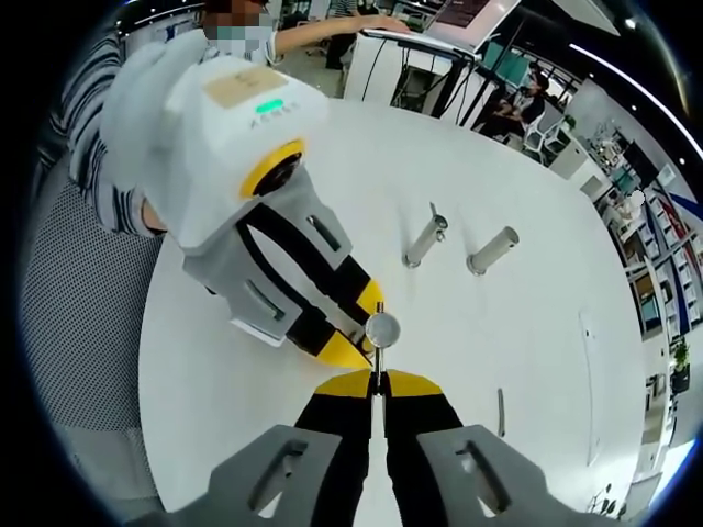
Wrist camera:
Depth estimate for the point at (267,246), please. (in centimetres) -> 19.5 cm
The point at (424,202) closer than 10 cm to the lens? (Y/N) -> N
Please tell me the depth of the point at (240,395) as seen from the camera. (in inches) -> 5.3 in
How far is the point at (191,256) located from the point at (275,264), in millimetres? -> 108 mm
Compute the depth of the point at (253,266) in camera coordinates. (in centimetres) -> 10.4 cm
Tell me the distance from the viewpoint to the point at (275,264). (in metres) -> 0.190 m
